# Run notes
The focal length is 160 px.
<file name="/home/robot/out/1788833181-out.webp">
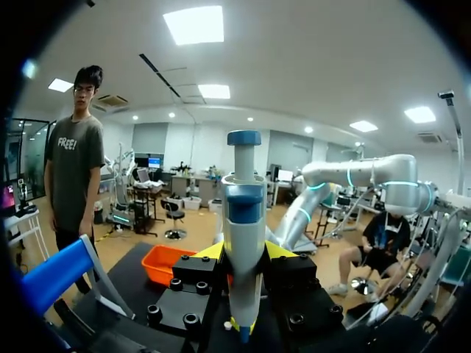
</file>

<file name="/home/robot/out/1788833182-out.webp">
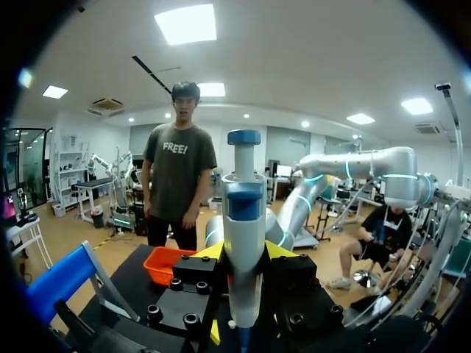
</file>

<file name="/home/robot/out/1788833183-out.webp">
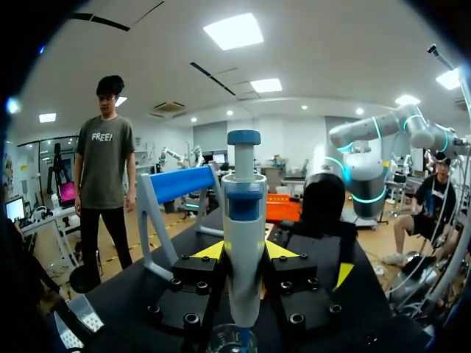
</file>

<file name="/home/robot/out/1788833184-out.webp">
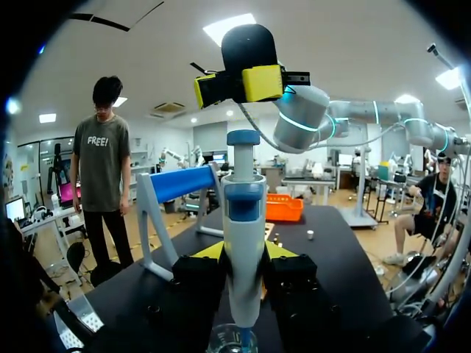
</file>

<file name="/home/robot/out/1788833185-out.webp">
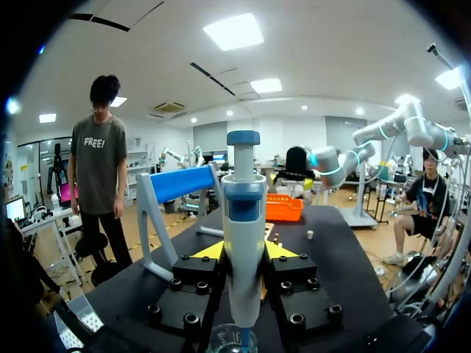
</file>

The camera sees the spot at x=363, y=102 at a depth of 2.77 meters.
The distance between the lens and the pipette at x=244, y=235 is 0.08 meters.
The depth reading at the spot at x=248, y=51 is 1.64 meters.
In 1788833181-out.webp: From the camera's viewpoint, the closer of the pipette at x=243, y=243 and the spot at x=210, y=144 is the pipette at x=243, y=243.
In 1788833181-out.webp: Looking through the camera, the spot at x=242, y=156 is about 0.09 meters away.
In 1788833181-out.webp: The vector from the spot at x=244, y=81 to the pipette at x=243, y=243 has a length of 2.81 meters.
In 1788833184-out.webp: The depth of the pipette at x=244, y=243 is 0.09 meters.
